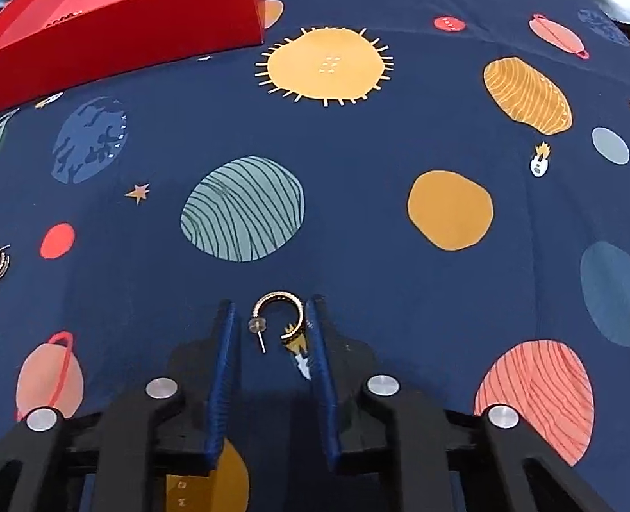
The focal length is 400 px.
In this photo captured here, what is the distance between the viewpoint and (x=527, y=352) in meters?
0.116

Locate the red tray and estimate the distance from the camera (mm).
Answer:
(117, 34), 178 mm

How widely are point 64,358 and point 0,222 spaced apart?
0.095m

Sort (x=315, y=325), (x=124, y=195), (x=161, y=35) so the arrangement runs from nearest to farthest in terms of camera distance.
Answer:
(x=315, y=325) < (x=124, y=195) < (x=161, y=35)

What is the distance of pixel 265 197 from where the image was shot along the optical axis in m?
0.152

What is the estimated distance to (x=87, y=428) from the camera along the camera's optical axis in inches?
2.58

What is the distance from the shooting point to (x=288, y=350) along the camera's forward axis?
12.4 centimetres

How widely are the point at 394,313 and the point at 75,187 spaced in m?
0.154

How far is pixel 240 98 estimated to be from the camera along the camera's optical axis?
0.590 ft

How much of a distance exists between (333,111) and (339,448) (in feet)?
0.474

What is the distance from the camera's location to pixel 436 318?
12.5 centimetres

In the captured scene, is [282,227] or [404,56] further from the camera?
[404,56]

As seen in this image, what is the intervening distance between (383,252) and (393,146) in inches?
1.97

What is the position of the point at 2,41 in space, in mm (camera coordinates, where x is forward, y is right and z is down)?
(225, -268, -180)

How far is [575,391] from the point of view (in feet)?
0.352

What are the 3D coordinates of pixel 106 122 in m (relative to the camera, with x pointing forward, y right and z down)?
(0.181, -0.110, -0.070)

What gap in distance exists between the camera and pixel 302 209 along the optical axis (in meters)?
0.148

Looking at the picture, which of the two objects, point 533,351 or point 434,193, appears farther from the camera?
point 434,193
